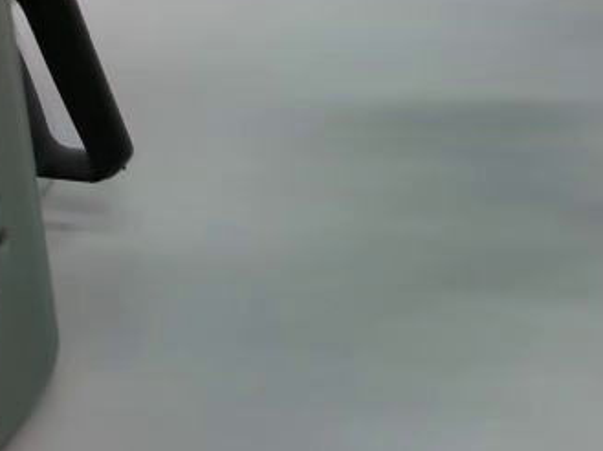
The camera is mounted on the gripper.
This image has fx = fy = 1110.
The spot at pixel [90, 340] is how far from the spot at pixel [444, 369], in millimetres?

108 mm

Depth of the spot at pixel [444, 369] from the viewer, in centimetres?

31.1 cm

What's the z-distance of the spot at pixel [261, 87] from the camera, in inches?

21.5 in

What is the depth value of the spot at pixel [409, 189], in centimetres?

42.3 cm

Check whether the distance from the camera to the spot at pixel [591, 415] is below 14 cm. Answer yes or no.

no

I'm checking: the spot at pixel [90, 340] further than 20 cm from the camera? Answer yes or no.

yes

